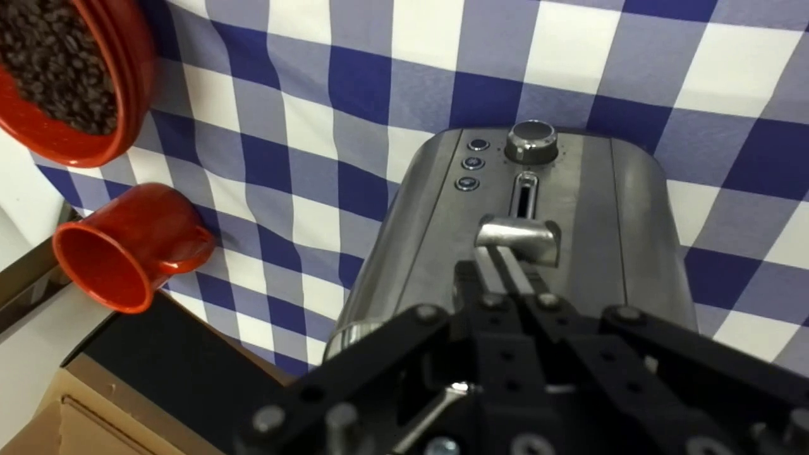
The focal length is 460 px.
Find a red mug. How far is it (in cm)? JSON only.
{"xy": [141, 242], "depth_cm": 36.7}
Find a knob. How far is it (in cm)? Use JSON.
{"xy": [532, 149], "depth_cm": 23.8}
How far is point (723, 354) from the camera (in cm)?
10.6
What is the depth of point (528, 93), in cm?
27.6
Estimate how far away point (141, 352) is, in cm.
74.4
